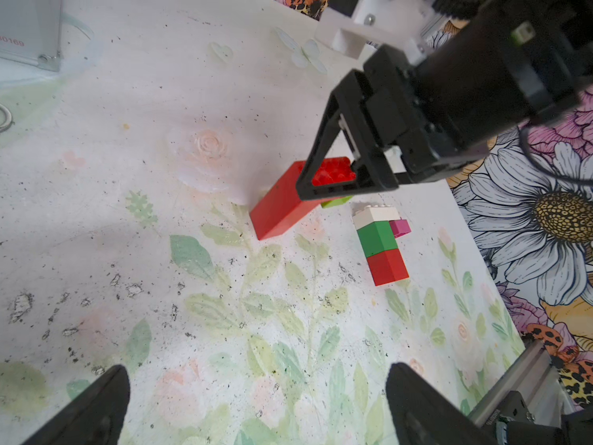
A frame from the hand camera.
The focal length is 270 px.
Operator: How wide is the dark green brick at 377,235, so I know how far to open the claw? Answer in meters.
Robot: 0.043m
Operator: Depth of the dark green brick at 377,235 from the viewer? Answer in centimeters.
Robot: 36.0cm
